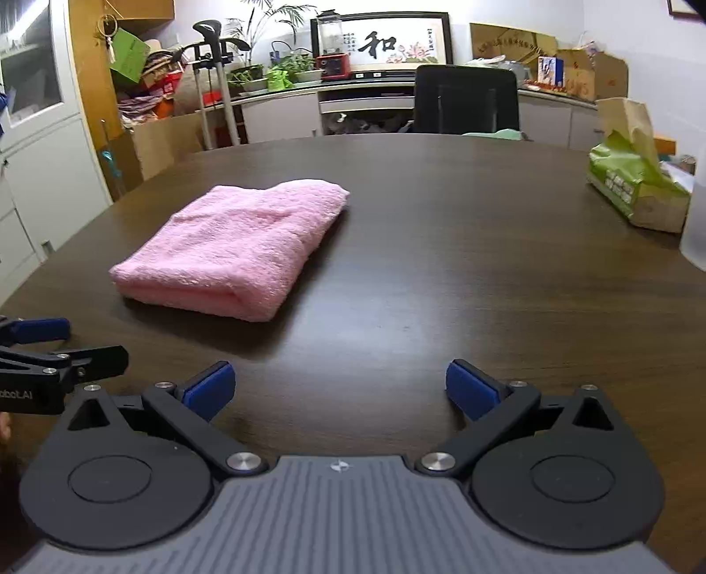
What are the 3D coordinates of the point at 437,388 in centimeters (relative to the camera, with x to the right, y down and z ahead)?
(4.4, 4.7, 14.6)

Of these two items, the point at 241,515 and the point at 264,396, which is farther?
the point at 264,396

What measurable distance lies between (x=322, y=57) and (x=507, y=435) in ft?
6.14

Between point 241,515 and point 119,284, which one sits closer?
point 241,515

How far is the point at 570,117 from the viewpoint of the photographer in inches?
44.29

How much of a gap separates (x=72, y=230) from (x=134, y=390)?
45.92 inches

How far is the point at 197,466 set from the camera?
0.05 metres

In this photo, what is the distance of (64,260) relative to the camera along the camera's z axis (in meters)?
0.32

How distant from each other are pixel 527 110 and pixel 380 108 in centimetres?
70.1

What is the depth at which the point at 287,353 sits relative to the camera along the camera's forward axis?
0.17m

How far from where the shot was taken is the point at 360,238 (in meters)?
0.26

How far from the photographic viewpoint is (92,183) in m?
0.94

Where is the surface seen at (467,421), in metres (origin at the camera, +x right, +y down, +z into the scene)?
(0.055, 0.058, 0.129)

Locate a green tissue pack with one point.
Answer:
(636, 186)

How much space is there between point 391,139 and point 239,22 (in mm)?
1845

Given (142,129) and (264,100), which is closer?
(142,129)

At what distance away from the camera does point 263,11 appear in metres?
1.33

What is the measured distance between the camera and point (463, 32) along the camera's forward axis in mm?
1407
